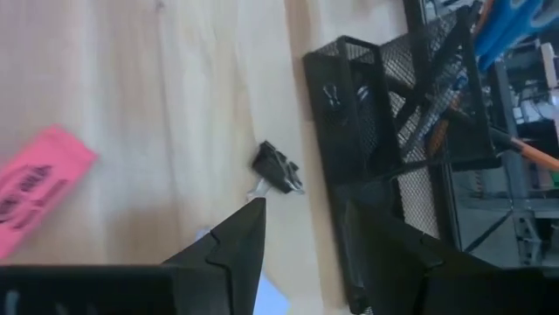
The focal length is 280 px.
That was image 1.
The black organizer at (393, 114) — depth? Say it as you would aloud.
Two hundred thirty millimetres
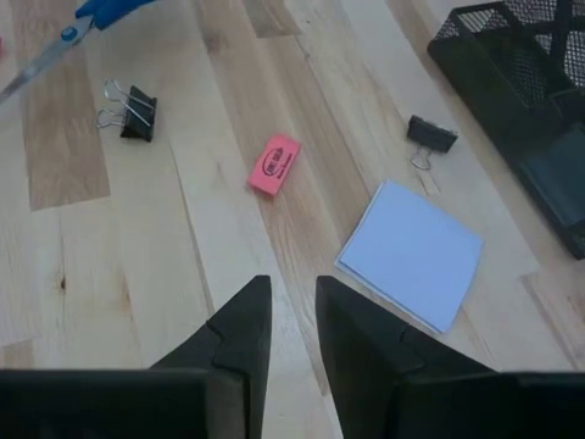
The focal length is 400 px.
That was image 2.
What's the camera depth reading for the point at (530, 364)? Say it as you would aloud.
Two hundred fifty millimetres
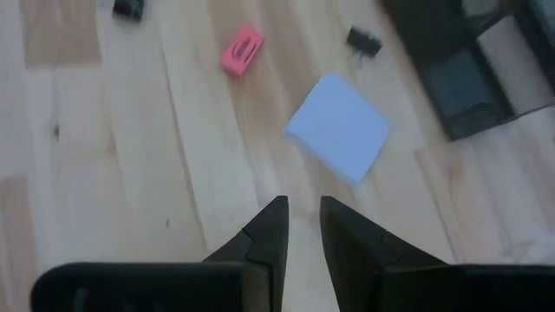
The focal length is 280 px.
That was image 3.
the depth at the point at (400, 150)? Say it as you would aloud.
Two hundred sixty-one millimetres
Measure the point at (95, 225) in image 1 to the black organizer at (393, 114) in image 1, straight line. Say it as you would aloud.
Two hundred thirteen millimetres
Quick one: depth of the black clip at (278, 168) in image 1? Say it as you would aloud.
One hundred seventy-five millimetres
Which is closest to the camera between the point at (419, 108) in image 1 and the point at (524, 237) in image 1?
The point at (419, 108) in image 1
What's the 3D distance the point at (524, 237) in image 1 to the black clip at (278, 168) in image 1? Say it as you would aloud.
Four thousand sixty-one millimetres
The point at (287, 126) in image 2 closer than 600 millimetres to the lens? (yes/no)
Yes
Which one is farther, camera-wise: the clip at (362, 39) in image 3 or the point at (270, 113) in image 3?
The clip at (362, 39) in image 3
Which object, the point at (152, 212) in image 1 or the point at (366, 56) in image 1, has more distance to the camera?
The point at (366, 56) in image 1
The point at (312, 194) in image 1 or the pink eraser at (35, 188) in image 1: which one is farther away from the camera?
The point at (312, 194) in image 1
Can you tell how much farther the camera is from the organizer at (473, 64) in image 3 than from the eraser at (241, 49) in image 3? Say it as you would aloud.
Eighty-four millimetres
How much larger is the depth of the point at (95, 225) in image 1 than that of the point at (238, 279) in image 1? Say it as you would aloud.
Fifty-five millimetres
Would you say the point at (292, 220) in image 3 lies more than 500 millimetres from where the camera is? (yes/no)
No
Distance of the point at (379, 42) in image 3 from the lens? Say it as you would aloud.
Two hundred seventy millimetres
